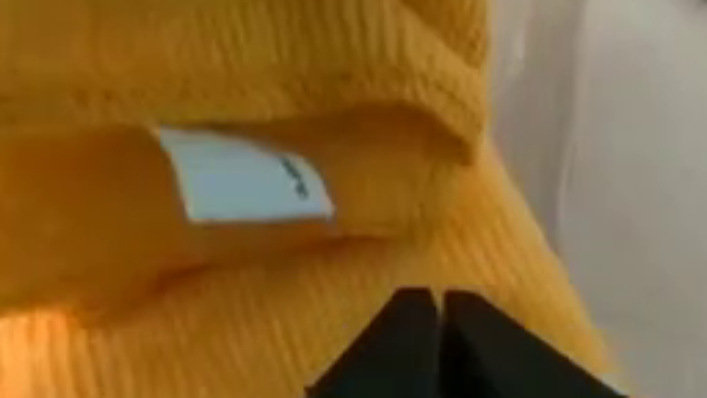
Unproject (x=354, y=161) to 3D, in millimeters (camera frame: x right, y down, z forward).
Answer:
(0, -5, 107)

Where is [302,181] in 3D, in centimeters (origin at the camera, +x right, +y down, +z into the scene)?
(-0.6, -0.2, 10.2)

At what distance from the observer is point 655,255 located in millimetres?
134

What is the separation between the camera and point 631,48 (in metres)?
0.158

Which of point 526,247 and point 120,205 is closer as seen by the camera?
point 120,205

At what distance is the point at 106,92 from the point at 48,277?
0.89 inches

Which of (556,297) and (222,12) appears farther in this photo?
(556,297)

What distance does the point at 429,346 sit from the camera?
0.089 metres

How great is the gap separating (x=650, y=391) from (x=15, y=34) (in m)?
0.092

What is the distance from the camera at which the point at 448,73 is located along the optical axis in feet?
0.354

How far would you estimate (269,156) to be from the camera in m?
0.099

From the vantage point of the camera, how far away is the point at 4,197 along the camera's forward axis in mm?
87

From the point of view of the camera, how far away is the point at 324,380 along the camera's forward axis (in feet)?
0.266

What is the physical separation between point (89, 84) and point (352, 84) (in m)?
0.031

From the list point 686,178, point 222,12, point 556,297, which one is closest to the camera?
point 222,12

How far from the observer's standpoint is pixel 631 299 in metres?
0.129

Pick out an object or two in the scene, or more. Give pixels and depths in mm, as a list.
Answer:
- white label (241, 178): 98 mm
